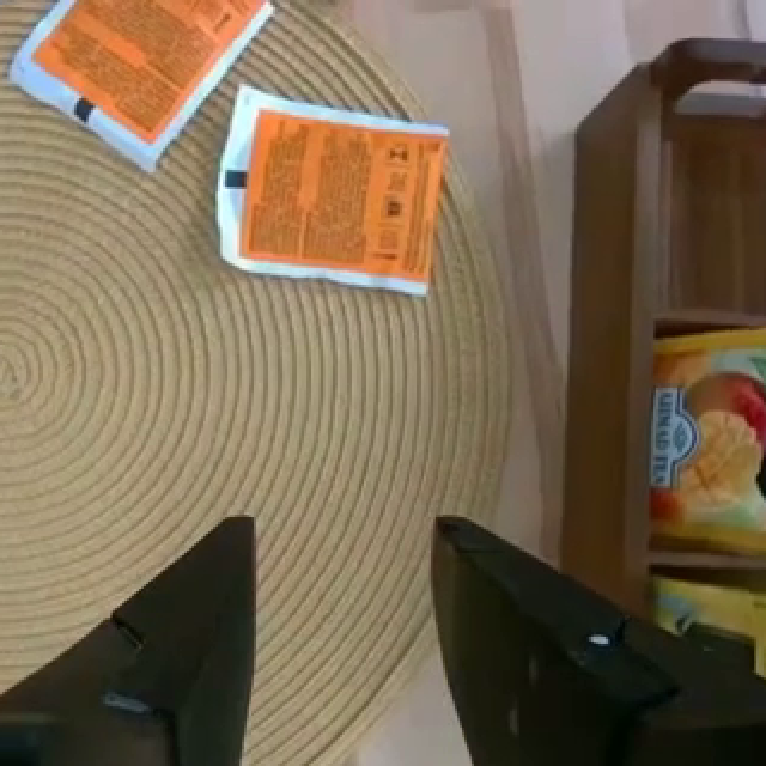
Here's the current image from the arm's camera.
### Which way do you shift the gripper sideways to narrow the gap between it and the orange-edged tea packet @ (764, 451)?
right

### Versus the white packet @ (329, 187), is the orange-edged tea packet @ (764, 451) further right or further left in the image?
right

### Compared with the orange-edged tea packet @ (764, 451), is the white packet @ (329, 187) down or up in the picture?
up

